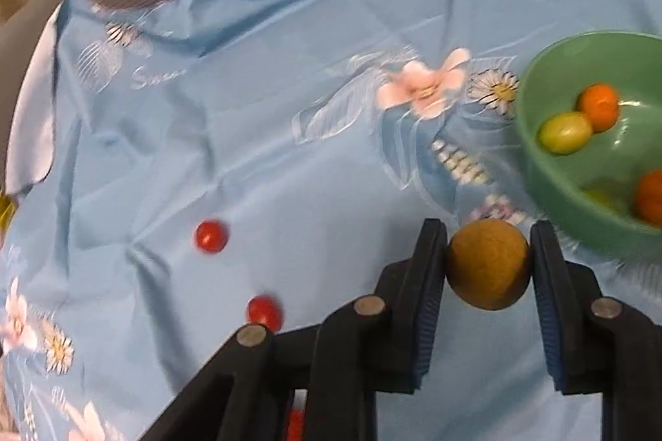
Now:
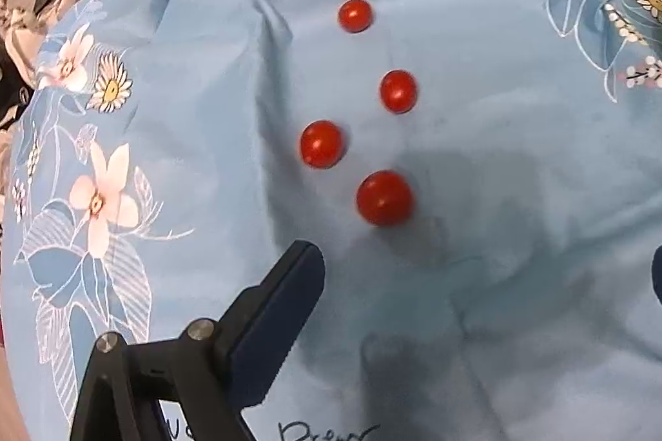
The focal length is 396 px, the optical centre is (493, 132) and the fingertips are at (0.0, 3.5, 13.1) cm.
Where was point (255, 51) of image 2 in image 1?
[142, 308]
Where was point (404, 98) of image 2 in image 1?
[269, 324]
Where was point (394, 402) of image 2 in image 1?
out of view
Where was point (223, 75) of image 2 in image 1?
[131, 327]
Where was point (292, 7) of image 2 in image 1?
[159, 241]
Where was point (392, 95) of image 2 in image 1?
[259, 322]
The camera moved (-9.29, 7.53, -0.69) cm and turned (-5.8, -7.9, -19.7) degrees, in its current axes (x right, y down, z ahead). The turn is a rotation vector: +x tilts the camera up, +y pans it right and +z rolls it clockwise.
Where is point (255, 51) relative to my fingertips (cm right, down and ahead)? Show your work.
In image 1: (142, 308)
Lens distortion: too large to triangulate
Depth by eye ~ 23.6 cm
Right of the camera ~ -16.6 cm
Down from the camera ~ -5.6 cm
From the fingertips = (right, down, depth) - fingertips = (-16.6, -5.6, 23.6) - (0.0, 3.5, 13.1) = (-16.6, -9.1, 10.5) cm
Would the fingertips close on that exact spot? no
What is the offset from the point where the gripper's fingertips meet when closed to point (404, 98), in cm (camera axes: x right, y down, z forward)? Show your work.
In image 1: (269, 324)
Lens distortion: too large to triangulate
Depth by eye ~ 25.0 cm
Right of the camera = (x - centre x) * depth / focal length = (404 - 493) * 25.0 / 396 = -5.6 cm
Down from the camera = (y - centre y) * depth / focal length = (98 - 132) * 25.0 / 396 = -2.1 cm
From the fingertips = (right, down, depth) - fingertips = (-5.6, -2.1, 25.0) - (0.0, 3.5, 13.1) = (-5.6, -5.6, 11.9) cm
Would the fingertips close on that exact spot? no
